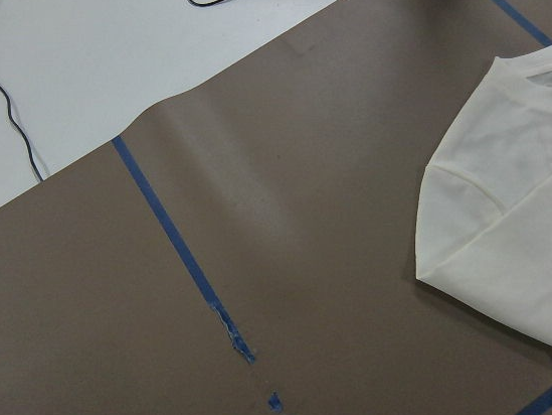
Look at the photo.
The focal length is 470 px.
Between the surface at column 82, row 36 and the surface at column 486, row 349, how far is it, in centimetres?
62.7 cm.

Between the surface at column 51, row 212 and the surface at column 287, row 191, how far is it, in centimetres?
22.5 cm.

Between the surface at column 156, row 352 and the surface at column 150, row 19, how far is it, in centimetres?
46.9 cm.

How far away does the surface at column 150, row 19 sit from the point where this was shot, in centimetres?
65.0 cm.

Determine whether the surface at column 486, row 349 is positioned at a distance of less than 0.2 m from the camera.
Nope.

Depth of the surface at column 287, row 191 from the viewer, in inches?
16.8 in.

